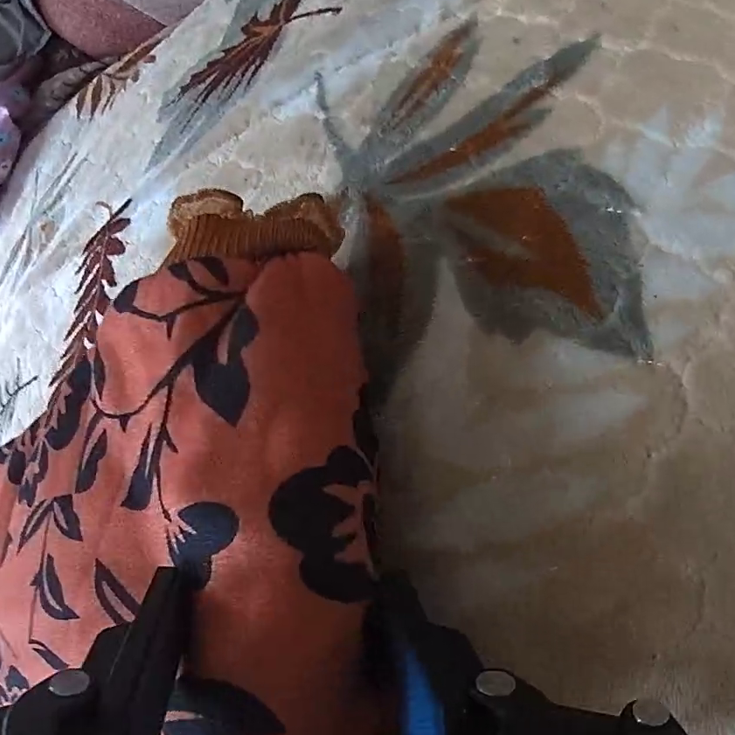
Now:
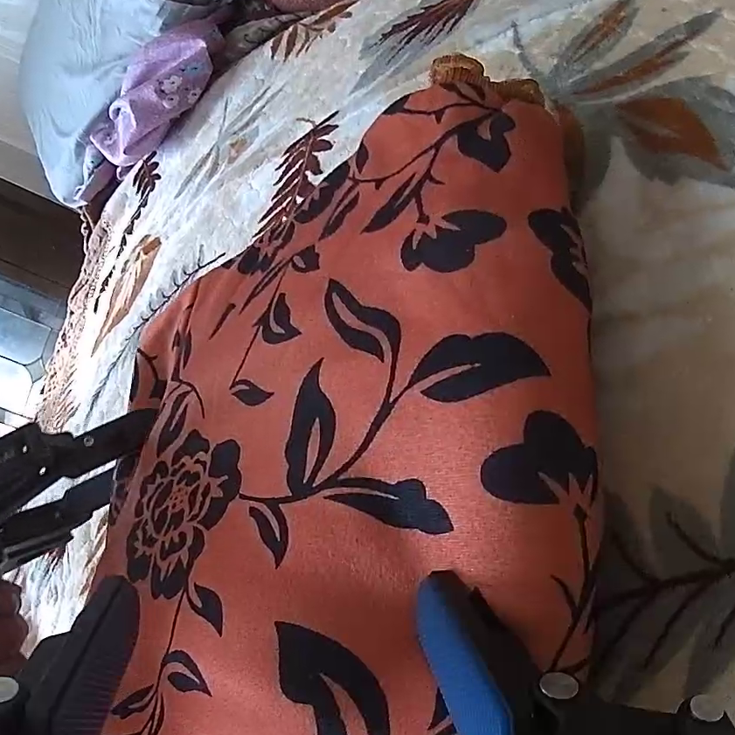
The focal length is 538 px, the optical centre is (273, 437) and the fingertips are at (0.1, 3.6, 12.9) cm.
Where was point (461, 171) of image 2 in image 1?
[192, 430]
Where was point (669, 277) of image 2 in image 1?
[508, 501]
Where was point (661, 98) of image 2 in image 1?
[510, 188]
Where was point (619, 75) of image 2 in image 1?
[452, 150]
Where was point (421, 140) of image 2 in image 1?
[153, 365]
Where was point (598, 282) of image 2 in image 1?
[405, 502]
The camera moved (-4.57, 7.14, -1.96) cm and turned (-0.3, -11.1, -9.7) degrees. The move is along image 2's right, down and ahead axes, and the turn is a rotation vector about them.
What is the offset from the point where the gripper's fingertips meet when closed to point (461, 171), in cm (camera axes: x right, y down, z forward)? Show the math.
Match in image 1: (192, 430)
Lens distortion: too large to triangulate
Estimated depth ≈ 13.4 cm
Right of the camera ≈ 5.4 cm
Down from the camera ≈ -7.6 cm
From the fingertips = (right, down, depth) − fingertips = (5.4, -7.6, 13.4) − (0.1, 3.6, 12.9) = (5.3, -11.2, 0.5) cm
Between the fingers? no
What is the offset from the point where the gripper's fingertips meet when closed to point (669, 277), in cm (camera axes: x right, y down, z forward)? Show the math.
Match in image 1: (508, 501)
Lens distortion: too large to triangulate
Estimated depth ≈ 12.0 cm
Right of the camera ≈ 11.5 cm
Down from the camera ≈ -4.7 cm
From the fingertips = (right, down, depth) − fingertips = (11.5, -4.7, 12.0) − (0.1, 3.6, 12.9) = (11.4, -8.3, -0.9) cm
Between the fingers? no
